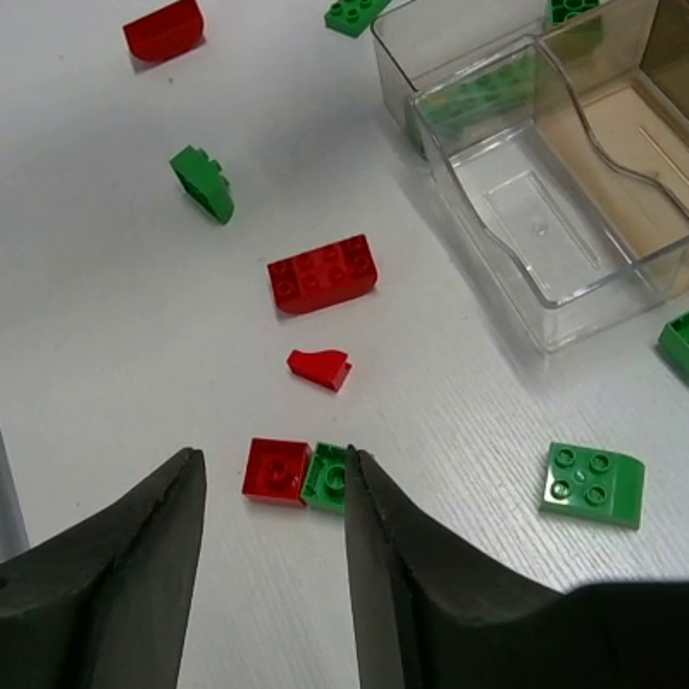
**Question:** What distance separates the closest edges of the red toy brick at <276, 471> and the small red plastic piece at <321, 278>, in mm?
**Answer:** 83 mm.

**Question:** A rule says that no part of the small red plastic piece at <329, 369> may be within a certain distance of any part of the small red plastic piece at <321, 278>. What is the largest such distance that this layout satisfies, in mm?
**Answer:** 28 mm.

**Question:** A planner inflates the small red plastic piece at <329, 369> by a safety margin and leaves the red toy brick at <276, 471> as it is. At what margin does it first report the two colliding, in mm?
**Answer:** 39 mm.

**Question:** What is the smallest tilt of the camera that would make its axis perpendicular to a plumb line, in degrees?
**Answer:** 61°.

